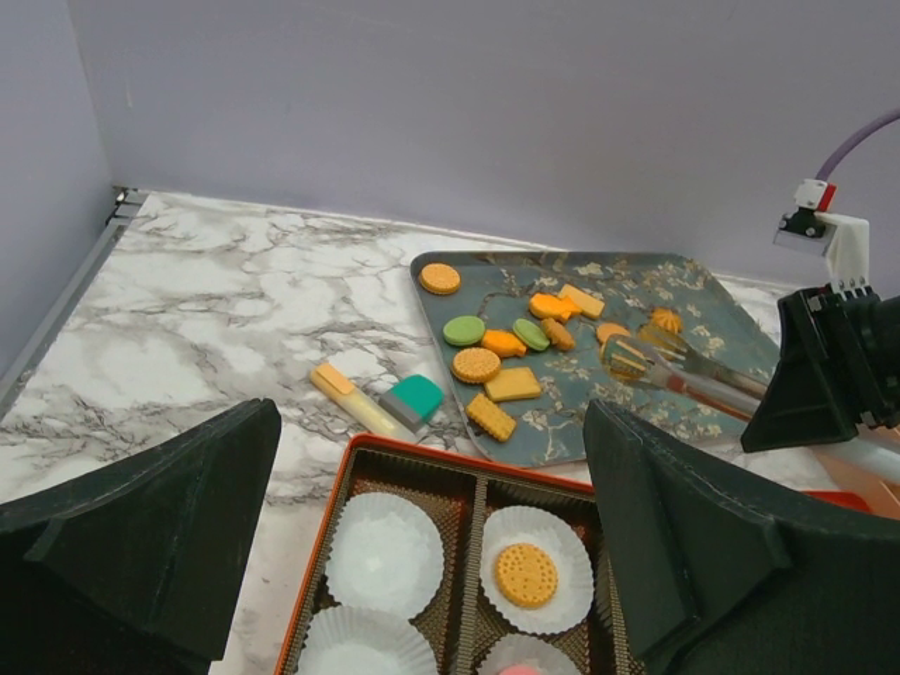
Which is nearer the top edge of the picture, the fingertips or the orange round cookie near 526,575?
the fingertips
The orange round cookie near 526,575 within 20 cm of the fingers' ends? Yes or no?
no
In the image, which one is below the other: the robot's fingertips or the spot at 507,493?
the spot at 507,493
